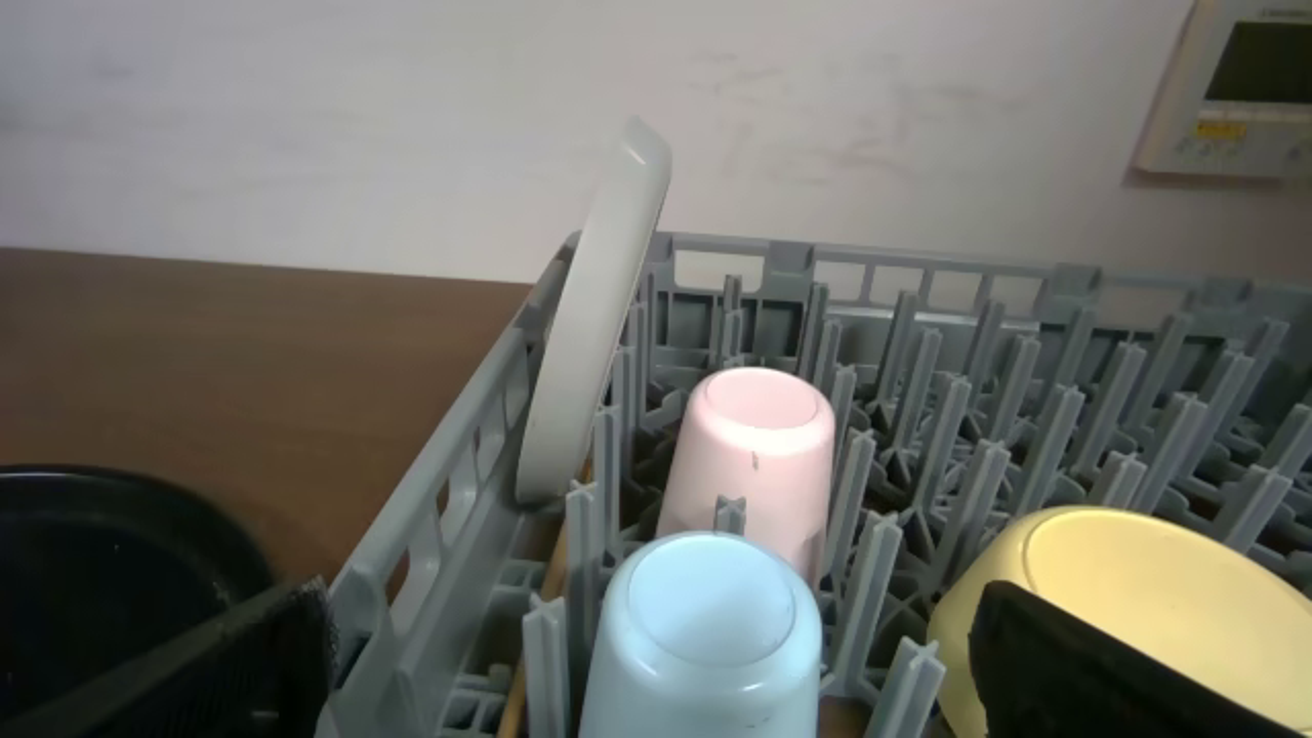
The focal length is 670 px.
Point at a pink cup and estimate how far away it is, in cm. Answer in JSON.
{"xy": [753, 452], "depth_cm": 23.9}
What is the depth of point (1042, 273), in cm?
45.4
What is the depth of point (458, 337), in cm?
54.1
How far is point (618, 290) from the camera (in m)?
0.23
